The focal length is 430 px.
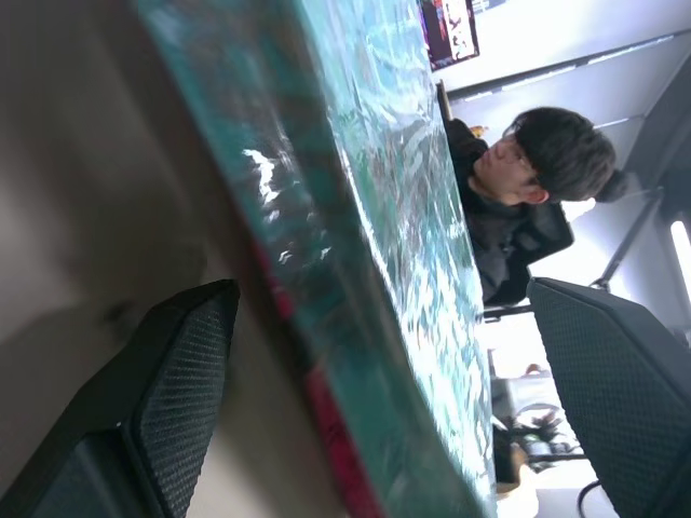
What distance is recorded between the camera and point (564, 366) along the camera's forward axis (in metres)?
0.087

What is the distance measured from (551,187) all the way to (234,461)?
970 mm

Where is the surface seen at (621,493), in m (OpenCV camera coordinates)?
(0.045, 0.038, 0.068)

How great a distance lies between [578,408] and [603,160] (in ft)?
3.258

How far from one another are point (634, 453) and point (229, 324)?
0.246ft

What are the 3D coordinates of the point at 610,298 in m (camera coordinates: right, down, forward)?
(0.049, 0.007, 0.078)

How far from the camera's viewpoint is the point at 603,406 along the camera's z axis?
0.073 metres

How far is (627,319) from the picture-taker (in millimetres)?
70

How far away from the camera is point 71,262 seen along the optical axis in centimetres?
8.2

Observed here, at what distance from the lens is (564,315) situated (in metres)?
0.087

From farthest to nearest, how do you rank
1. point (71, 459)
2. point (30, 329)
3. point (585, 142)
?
1. point (585, 142)
2. point (30, 329)
3. point (71, 459)

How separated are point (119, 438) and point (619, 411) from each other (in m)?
0.075

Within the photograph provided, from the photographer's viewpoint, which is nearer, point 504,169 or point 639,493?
point 639,493

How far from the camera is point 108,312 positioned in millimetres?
87

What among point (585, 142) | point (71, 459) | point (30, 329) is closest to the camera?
point (71, 459)

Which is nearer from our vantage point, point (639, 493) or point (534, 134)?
point (639, 493)

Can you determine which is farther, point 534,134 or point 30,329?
point 534,134

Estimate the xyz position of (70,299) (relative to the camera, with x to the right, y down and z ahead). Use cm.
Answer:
(-5.2, 0.7, 8.0)

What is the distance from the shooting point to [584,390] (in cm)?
7.9

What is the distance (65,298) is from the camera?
0.261 ft

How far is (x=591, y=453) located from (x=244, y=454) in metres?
0.080

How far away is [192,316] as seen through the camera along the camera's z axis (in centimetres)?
7.5
